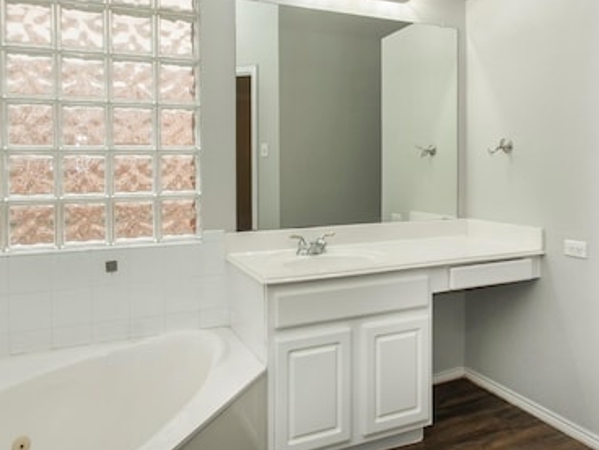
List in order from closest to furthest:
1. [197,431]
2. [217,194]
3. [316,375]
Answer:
1. [197,431]
2. [316,375]
3. [217,194]

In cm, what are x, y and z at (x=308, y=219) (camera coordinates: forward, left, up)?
(281, -5, 3)

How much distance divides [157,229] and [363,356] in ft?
3.59

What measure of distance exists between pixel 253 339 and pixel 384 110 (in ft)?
4.67

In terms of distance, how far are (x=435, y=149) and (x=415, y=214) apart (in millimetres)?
385

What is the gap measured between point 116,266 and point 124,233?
0.51 ft

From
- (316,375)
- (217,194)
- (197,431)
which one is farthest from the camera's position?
(217,194)

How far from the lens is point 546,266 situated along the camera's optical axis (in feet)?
8.53

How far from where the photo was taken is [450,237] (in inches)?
121

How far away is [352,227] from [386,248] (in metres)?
0.22

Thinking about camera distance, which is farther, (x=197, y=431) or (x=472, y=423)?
(x=472, y=423)

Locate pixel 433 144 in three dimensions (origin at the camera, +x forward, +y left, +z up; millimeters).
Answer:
(3053, -761, 456)

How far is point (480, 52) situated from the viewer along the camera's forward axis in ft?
9.68

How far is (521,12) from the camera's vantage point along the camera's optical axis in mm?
2630

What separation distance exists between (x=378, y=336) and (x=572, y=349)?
37.0 inches

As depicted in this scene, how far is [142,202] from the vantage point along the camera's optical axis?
8.48ft

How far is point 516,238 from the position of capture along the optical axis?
274 centimetres

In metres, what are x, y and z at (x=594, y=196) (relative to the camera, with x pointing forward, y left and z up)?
(2.28, -1.28, 0.12)

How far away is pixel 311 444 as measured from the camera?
2236 millimetres

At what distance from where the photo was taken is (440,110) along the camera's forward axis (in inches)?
120

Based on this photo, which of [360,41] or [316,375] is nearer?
[316,375]

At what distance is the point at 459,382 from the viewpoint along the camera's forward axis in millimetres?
3193

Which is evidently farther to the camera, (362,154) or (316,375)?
(362,154)
